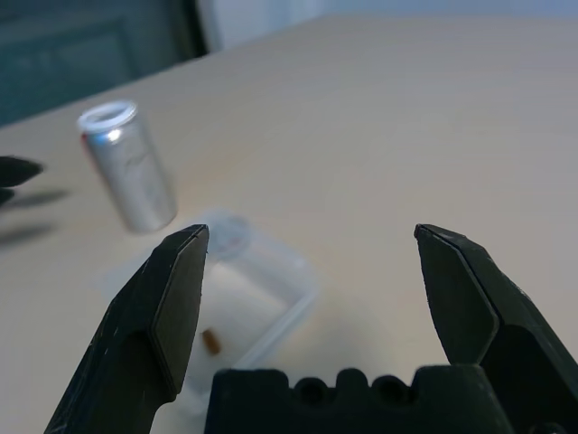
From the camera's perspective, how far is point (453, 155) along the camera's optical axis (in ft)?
1.283

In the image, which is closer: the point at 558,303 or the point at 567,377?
the point at 567,377

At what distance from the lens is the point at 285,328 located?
23.8 centimetres

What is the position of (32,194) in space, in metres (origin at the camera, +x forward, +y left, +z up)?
(0.444, 0.312, 0.027)

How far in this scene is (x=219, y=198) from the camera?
38.4 cm

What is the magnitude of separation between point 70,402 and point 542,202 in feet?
1.193

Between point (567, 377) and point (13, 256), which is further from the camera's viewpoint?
point (13, 256)

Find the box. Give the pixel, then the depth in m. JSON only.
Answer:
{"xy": [240, 289], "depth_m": 0.273}

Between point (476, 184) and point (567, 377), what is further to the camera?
point (476, 184)

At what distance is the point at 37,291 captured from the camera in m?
0.302

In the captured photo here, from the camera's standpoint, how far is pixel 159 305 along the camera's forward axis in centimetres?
8.2

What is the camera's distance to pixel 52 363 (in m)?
0.241

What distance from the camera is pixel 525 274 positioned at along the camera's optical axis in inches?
9.78

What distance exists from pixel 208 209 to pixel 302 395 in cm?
31.9

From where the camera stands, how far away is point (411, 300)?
24.4 cm

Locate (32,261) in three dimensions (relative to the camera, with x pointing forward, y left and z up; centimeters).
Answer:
(33.6, 23.6, -4.3)

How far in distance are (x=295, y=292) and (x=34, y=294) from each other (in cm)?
22.1

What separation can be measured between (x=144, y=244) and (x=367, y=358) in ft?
0.737
